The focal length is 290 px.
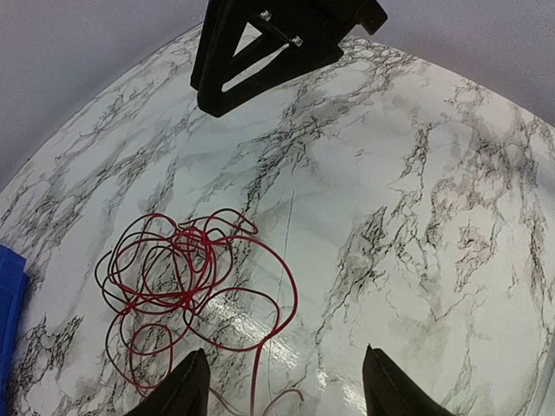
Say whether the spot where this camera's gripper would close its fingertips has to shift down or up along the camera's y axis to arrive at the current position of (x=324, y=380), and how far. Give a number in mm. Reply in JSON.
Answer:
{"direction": "down", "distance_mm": 69}

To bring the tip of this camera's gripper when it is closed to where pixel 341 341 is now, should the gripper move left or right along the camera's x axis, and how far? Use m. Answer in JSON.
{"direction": "right", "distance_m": 0.043}

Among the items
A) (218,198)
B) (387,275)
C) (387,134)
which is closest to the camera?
(387,275)

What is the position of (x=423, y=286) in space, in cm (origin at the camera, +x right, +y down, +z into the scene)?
(11.6, 6.0, 21.8)

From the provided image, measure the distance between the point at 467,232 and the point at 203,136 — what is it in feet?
0.98

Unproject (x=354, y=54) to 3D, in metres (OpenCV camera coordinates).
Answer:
(0.110, -0.246, 0.396)

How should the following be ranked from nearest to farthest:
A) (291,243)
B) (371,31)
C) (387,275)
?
(371,31), (387,275), (291,243)

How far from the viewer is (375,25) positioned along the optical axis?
0.395 feet

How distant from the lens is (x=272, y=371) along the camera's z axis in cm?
19.7

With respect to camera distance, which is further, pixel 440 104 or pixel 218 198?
pixel 440 104

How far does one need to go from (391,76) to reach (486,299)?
31.1 centimetres

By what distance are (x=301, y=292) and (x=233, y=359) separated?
0.246ft

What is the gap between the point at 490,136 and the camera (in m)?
0.30

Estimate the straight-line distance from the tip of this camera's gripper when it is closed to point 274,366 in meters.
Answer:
0.12

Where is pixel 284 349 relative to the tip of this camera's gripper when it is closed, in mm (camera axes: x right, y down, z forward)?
(0, 49, 111)

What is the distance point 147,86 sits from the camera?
399mm

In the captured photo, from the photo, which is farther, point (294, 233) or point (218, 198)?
point (218, 198)

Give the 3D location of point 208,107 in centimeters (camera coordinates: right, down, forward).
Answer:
(-4.1, -5.9, 15.0)

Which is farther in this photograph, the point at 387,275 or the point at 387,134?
the point at 387,134

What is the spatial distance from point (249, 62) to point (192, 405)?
7.55 inches

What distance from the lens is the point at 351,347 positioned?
201 millimetres

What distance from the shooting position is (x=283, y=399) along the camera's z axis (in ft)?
0.61

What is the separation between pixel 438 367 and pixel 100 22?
0.65 meters

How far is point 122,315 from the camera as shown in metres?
0.22

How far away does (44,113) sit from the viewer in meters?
0.37

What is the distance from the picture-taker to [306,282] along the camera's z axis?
0.23 metres

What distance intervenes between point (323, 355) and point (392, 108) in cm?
28.5
